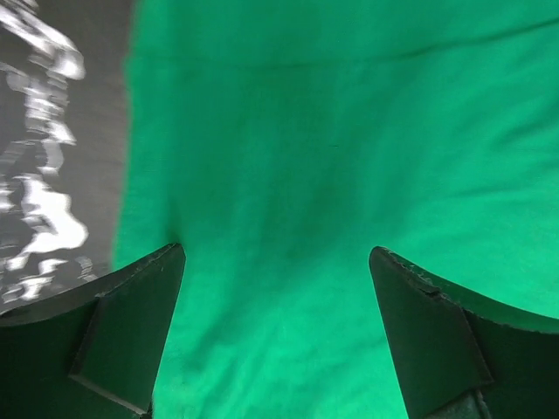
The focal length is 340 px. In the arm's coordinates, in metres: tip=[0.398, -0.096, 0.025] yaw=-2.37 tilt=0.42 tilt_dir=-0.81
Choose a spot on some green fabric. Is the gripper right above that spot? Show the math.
Green fabric: at (309, 133)
Going straight down, the gripper lands at: (276, 247)
Gap right in the picture ≈ 0.013 m
Gap up in the picture ≈ 0.053 m
Picture right, in the arm's axes = (cos(yaw), sin(yaw)) = (cos(-2.37), sin(-2.37)) = (-0.717, -0.697)
Picture up, in the arm's axes = (-sin(yaw), cos(yaw)) = (0.697, -0.717)
Move = gap right × picture right + gap up × picture up = 0.013 × (-0.717, -0.697) + 0.053 × (0.697, -0.717) = (0.028, -0.047) m
Target = tip + move = (0.398, -0.096) + (0.028, -0.047) = (0.426, -0.143) m
Distance to move = √(0.028² + (-0.047)²) = 0.055 m
Lined up (within 0.02 m)? 0.055 ≥ 0.02, so no
